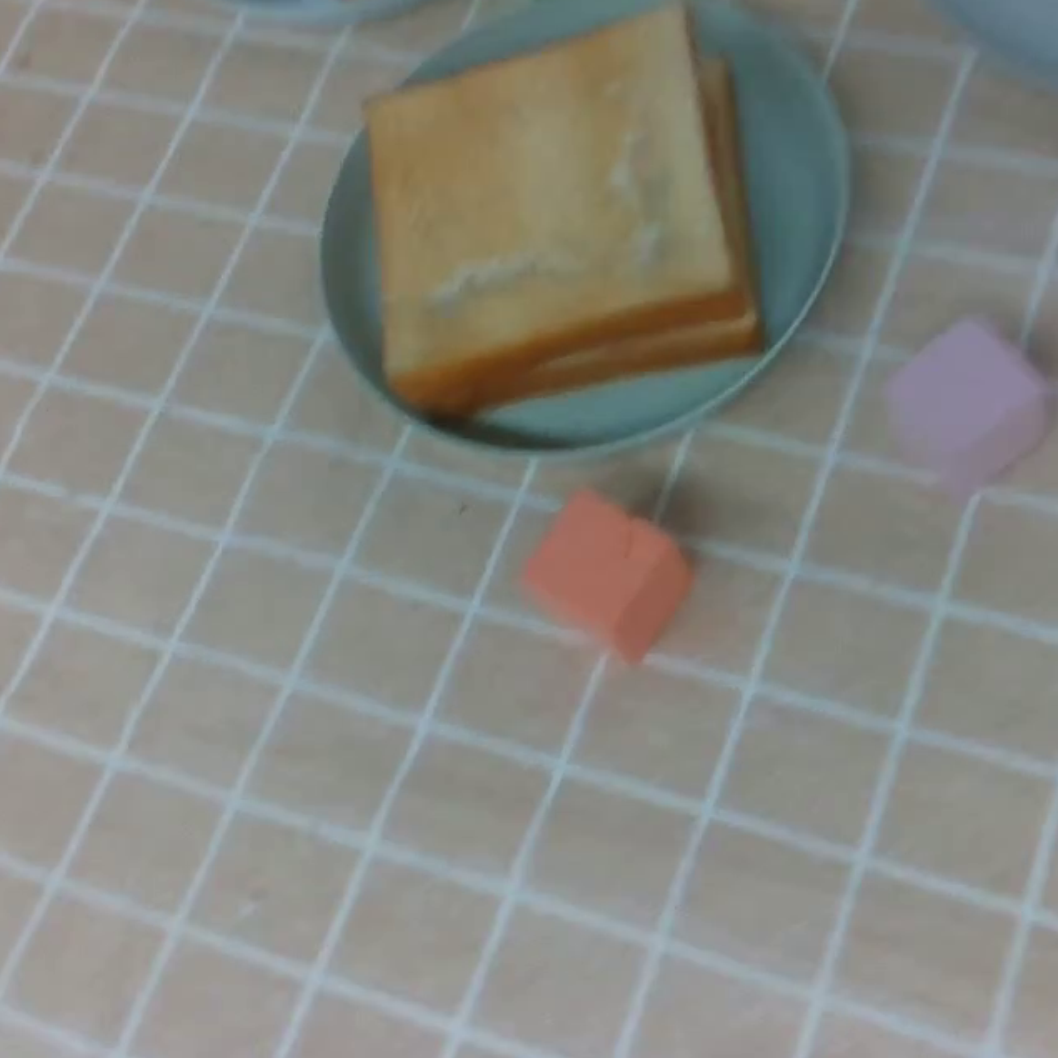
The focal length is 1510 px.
### How much is the width of the pink cube located at (967,389)? (Unit: cm)
4.6 cm.

### Depth estimate for the toast located at (545,189), please. (Unit: cm)
49.3 cm.

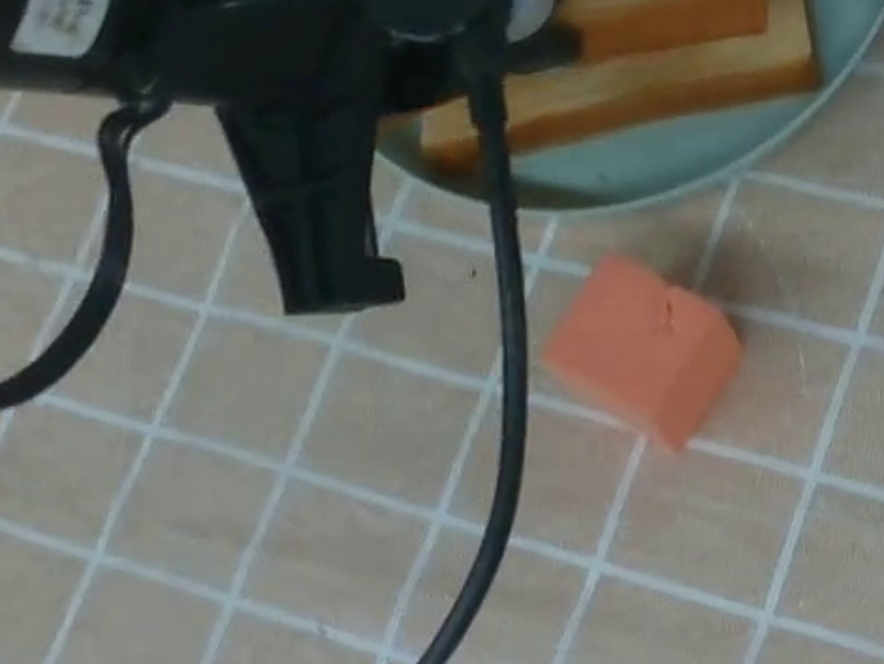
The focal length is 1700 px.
### How much is the width of the orange-red cube? (Unit: cm)
4.5 cm.

### Depth estimate for the golden-brown toast slice located at (568,104), please. (Unit: cm)
48.0 cm.

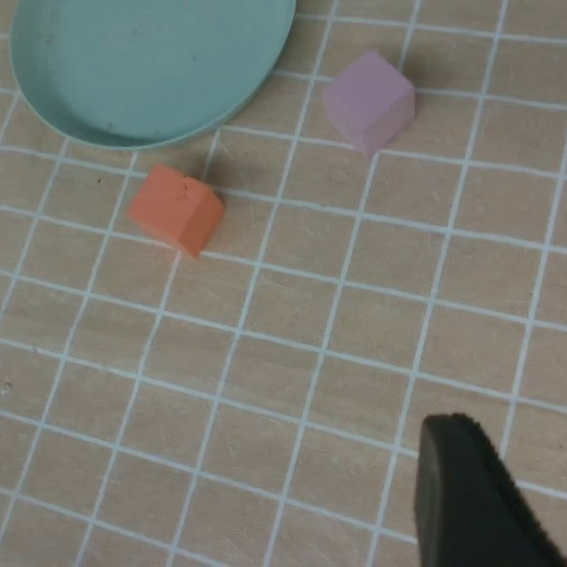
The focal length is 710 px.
### Depth estimate for the pink cube located at (371,93), please. (Unit: cm)
37.5 cm.

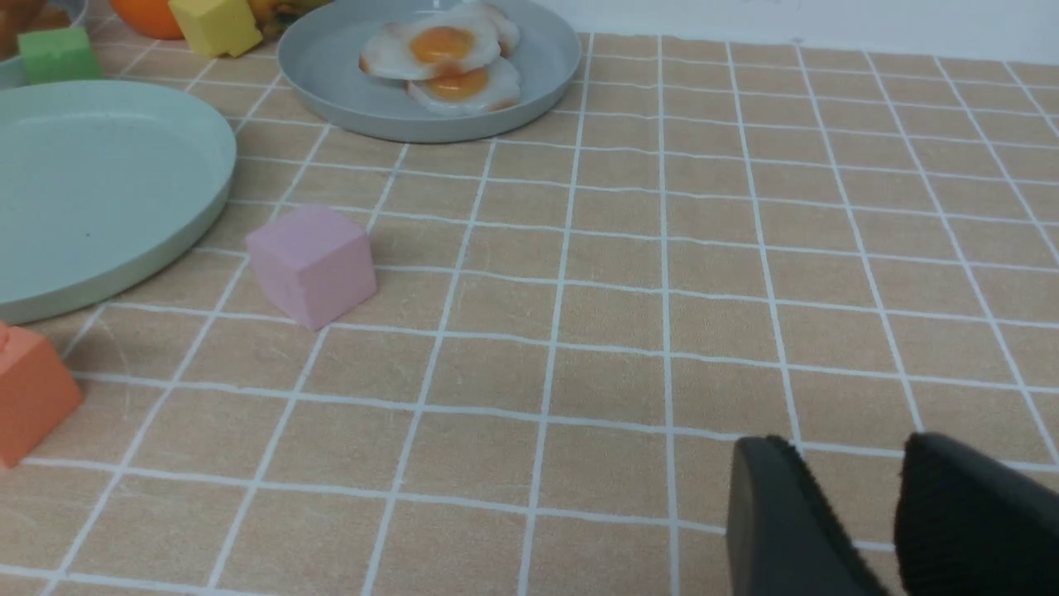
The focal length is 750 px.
### Depth estimate for the plate located at (116,146), please. (Unit: cm)
40.5 cm.

